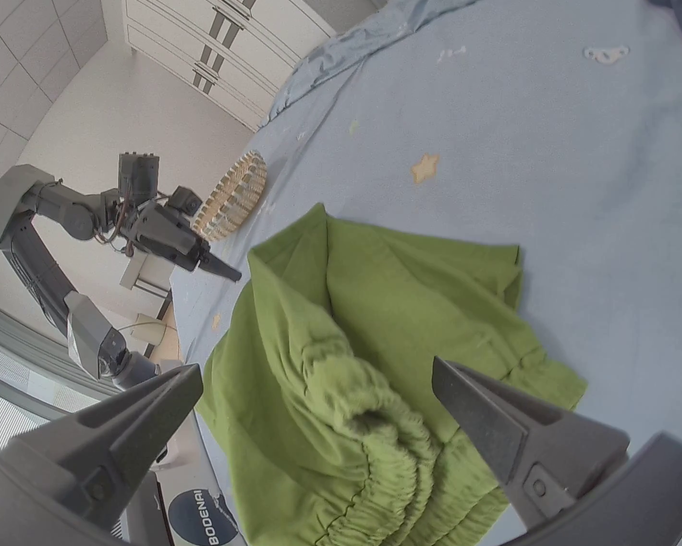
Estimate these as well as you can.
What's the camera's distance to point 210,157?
2.40 m
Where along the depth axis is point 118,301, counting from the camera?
2.57 m
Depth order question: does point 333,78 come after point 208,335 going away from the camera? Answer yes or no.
Yes
